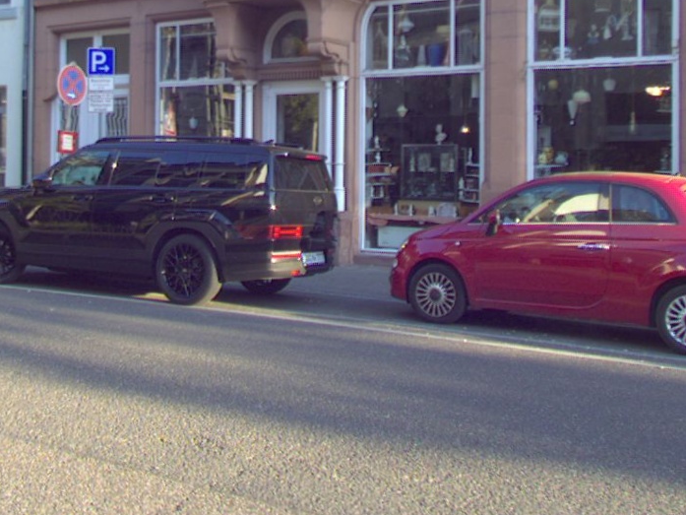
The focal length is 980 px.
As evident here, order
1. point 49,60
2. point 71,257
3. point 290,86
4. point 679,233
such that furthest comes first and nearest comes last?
point 49,60, point 290,86, point 71,257, point 679,233

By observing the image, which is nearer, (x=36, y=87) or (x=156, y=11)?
(x=156, y=11)

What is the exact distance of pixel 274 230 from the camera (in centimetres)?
977

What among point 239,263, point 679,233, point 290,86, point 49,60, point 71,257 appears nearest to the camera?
point 679,233

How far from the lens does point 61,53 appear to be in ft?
58.8

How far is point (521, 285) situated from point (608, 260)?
31.7 inches

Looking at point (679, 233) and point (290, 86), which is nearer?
point (679, 233)

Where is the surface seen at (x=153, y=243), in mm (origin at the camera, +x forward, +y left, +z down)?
(10312, 2019, -136)

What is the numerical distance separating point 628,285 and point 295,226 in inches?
126

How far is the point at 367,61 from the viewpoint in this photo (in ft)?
48.6

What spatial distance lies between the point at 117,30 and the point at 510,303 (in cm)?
1048

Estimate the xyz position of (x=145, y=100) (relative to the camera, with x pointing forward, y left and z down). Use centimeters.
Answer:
(1671, 345, -263)

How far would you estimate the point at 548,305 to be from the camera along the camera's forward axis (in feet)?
30.5

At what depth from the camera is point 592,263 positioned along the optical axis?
9.01 metres

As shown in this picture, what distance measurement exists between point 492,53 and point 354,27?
217 cm

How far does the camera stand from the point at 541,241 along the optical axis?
364 inches

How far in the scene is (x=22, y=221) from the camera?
36.7 ft

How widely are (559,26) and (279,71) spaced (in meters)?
4.20

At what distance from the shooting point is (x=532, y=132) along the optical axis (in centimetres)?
1363

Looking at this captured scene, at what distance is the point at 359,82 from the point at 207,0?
264 cm

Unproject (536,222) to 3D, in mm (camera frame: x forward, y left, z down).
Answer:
(9412, -1748, -337)

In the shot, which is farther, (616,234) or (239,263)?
(239,263)

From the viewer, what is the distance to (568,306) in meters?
9.21
